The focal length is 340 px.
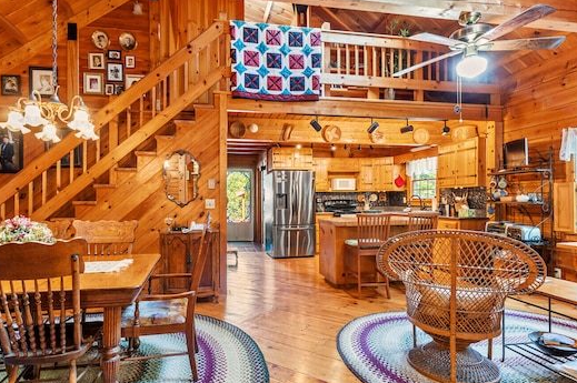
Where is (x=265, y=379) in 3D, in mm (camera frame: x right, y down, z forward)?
(-161, 1270, 2260)

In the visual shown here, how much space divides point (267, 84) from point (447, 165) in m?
4.06

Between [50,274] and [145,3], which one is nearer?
[50,274]

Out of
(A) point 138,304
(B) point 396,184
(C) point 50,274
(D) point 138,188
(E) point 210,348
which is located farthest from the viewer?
(B) point 396,184

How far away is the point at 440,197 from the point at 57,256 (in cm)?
700

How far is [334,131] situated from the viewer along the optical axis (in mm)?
6467

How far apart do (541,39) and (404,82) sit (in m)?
2.29

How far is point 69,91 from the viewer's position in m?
4.19

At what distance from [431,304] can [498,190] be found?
3.97 m

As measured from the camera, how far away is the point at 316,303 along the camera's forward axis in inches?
154

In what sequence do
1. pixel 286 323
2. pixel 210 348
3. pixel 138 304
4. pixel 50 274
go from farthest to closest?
pixel 286 323
pixel 210 348
pixel 138 304
pixel 50 274

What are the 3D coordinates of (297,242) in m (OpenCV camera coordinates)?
(0.17, 1.07, 7.05)

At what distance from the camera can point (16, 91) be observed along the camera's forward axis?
4.40 metres

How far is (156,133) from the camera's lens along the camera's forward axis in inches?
180

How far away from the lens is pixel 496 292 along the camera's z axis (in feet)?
7.18

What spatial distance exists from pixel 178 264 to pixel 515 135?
17.8ft

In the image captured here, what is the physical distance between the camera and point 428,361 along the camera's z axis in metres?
2.45

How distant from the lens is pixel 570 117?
15.5 feet

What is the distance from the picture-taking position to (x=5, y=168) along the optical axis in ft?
14.1

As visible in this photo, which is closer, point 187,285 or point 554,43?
point 554,43

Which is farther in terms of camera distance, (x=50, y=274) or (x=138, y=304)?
(x=138, y=304)

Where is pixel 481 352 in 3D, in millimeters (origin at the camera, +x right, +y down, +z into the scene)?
(1507, 1264, 2707)

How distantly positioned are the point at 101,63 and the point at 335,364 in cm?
493
